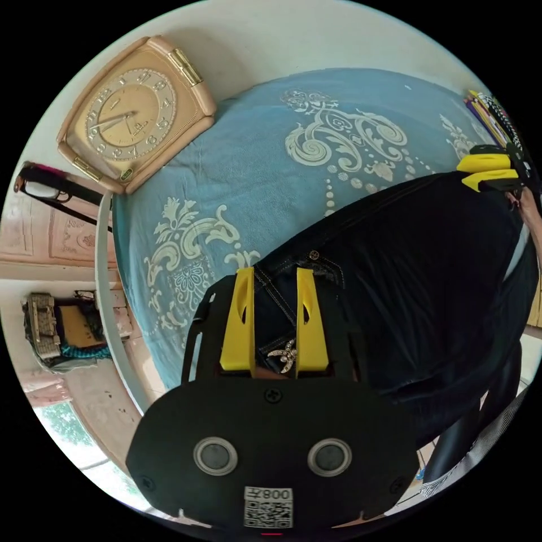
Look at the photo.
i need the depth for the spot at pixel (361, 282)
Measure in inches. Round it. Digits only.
7
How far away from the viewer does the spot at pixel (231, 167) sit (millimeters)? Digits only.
234
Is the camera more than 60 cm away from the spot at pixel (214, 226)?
Nope
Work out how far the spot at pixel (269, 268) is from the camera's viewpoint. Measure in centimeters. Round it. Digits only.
19
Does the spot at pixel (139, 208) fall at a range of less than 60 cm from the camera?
Yep
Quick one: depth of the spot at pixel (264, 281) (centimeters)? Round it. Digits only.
19
